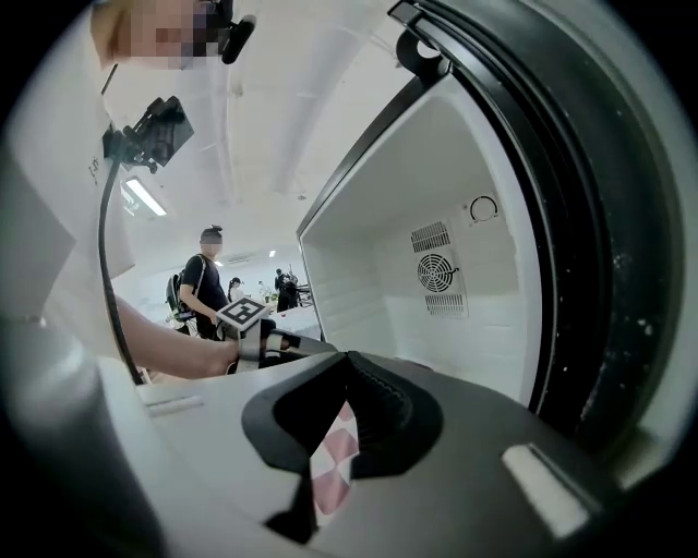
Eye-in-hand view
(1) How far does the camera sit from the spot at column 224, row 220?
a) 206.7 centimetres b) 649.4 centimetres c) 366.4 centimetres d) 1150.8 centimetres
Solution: c
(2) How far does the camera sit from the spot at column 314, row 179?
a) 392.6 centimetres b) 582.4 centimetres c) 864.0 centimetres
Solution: a
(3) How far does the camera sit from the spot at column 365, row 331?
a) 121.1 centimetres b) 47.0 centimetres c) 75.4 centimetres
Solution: b
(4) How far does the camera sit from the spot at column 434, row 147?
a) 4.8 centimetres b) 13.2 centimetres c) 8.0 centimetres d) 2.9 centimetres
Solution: b
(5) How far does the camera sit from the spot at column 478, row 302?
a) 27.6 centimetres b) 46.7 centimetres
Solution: a
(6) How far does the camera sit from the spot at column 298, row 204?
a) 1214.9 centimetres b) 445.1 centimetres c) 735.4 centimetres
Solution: b
